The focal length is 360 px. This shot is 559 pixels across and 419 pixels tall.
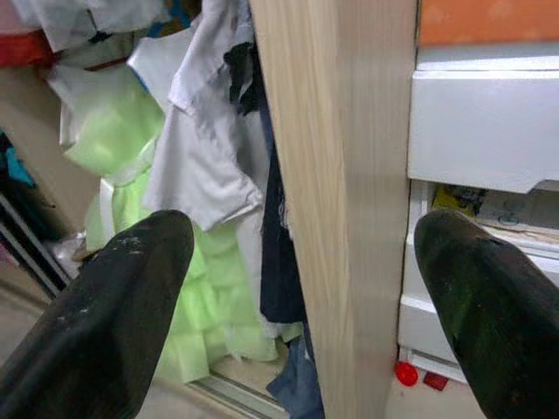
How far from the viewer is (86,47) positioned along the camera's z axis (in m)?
0.550

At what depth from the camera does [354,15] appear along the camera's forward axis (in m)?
0.185

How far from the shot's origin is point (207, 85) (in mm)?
441

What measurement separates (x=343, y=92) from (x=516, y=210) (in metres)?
0.485

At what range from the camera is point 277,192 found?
1.092ft

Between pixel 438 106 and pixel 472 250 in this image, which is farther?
pixel 438 106

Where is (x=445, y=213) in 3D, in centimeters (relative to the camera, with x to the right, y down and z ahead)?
(4.4, 0.1, 9.6)

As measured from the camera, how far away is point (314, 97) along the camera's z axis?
0.642 feet

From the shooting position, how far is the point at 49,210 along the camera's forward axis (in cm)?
92.9

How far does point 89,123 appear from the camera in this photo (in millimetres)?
570

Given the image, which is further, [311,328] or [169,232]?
[311,328]

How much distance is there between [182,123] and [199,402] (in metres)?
0.686

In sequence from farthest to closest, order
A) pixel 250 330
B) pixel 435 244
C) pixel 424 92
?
pixel 250 330, pixel 424 92, pixel 435 244

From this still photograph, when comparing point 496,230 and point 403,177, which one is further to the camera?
point 496,230

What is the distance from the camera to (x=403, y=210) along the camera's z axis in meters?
0.494

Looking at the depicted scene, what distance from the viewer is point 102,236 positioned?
0.669m

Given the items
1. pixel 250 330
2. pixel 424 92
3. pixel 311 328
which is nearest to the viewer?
pixel 311 328

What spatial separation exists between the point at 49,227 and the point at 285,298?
2.619ft

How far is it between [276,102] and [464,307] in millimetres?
161

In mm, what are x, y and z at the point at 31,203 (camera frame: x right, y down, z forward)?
(-637, -15, 898)

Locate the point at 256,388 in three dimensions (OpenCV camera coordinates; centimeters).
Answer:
(-5.6, 39.9, 78.9)

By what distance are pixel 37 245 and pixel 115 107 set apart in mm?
466

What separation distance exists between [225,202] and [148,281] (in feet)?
1.350
